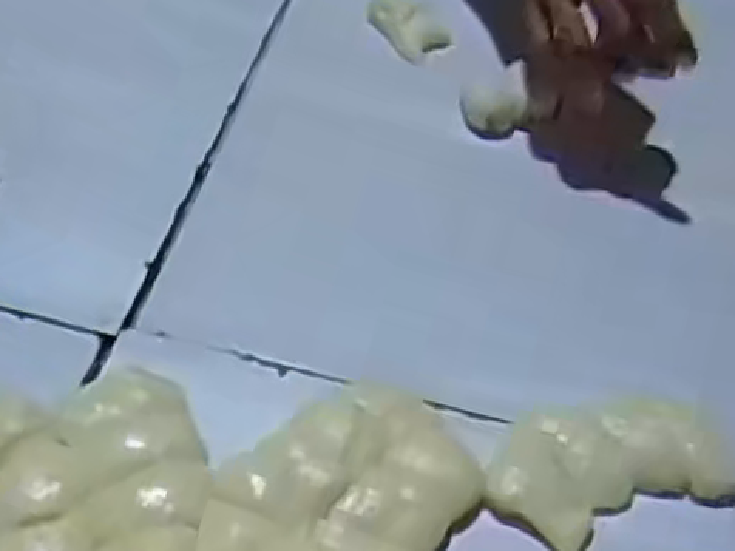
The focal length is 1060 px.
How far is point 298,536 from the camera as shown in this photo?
453 millimetres

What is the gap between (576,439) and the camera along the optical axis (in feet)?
1.676

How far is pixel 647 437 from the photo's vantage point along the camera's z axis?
1.679 feet

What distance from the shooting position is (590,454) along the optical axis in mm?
504

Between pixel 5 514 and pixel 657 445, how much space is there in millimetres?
300

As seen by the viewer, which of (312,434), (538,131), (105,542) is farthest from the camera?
(538,131)

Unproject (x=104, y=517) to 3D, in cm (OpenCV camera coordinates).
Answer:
(-11.4, 10.5, 45.6)

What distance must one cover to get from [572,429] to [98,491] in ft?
0.738

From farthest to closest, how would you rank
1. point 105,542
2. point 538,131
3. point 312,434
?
point 538,131
point 312,434
point 105,542

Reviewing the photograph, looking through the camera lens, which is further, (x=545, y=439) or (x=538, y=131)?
(x=538, y=131)

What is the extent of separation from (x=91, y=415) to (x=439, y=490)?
0.164m

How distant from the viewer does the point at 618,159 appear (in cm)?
66.6

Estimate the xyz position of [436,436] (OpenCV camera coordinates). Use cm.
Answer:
(3.3, 7.6, 50.5)

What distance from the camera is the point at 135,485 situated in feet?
1.535

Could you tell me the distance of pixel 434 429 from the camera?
1.665 feet

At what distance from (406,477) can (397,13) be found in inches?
14.32

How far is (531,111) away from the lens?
26.65 inches

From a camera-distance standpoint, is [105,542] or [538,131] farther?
[538,131]

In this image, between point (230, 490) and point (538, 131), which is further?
point (538, 131)

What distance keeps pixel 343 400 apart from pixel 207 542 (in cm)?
10.1

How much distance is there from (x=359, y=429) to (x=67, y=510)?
0.136 metres

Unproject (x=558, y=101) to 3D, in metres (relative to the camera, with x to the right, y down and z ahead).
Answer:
(0.121, -0.111, 0.681)

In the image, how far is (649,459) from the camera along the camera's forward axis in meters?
0.504
